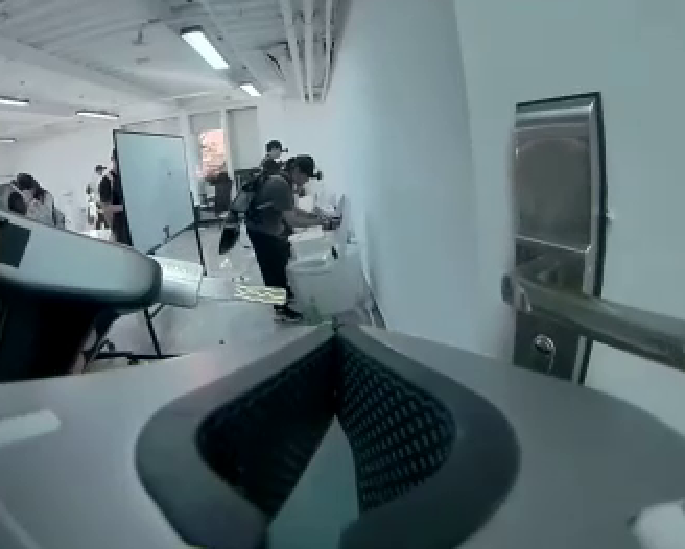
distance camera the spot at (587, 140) 6.4in
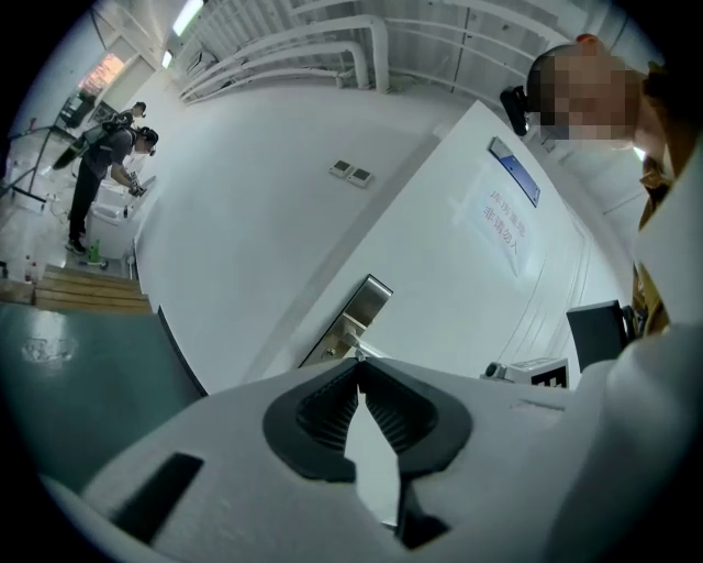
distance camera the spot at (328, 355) 14.2in
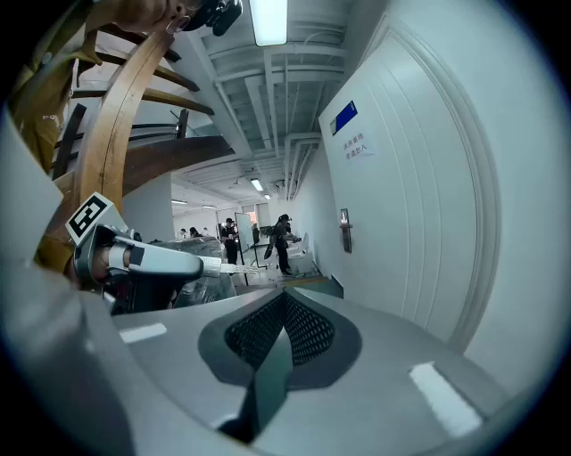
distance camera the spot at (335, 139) 35.6in
